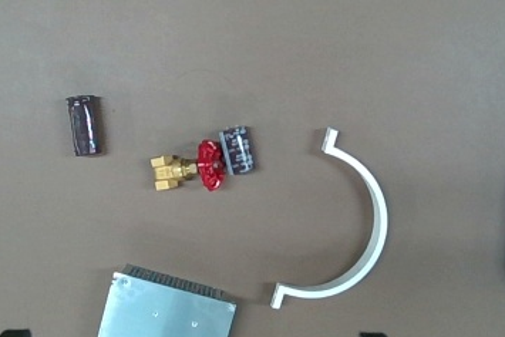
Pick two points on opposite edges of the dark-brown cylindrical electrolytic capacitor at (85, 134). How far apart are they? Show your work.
Physical span ≈ 6.3 cm
Endpoints: (82, 95), (88, 156)
Span in the image = √((88 − 82)² + (156 − 95)²) = 61 px
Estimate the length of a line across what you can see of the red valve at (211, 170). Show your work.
Physical span ≈ 5.2 cm
Endpoints: (206, 139), (215, 190)
Span in the image = √((215 − 206)² + (190 − 139)²) = 52 px
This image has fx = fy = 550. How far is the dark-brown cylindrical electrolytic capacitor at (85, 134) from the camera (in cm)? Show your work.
Distance = focal length × physical span / span in the image = 550 × 6.3 / 61 = 56.8 cm
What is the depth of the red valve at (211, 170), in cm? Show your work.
Distance = focal length × physical span / span in the image = 550 × 5.2 / 52 = 55.0 cm
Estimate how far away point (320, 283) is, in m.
0.602
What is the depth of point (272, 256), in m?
0.600
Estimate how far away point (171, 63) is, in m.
0.586
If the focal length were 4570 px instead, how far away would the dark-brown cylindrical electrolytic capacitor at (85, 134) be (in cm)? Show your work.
Distance = focal length × physical span / span in the image = 4570 × 6.3 / 61 = 472.0 cm
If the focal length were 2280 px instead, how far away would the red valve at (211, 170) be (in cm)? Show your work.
Distance = focal length × physical span / span in the image = 2280 × 5.2 / 52 = 228.0 cm
